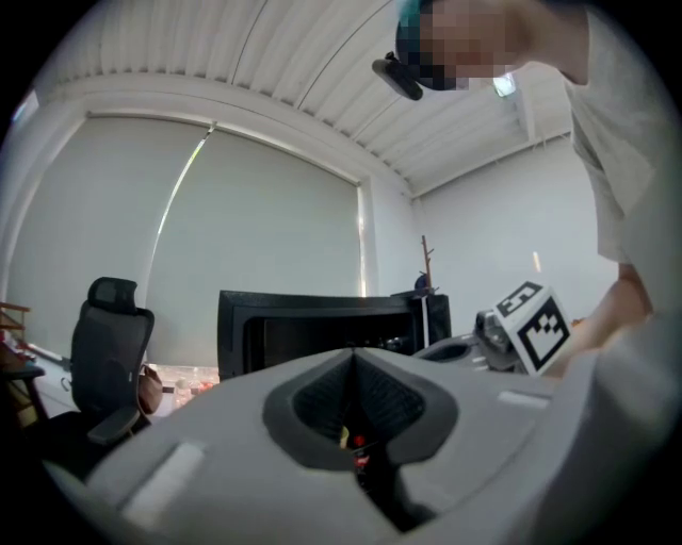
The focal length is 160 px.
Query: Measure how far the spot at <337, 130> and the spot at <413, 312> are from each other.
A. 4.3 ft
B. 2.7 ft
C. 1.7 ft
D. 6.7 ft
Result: D.
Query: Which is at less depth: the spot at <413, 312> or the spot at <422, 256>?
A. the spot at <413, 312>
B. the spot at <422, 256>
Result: A.
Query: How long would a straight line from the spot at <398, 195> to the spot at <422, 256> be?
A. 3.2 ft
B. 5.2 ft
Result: A.
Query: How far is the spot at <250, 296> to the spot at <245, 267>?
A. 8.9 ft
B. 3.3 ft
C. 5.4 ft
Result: B.
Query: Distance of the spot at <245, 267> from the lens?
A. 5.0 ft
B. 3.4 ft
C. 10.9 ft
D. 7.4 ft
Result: B.
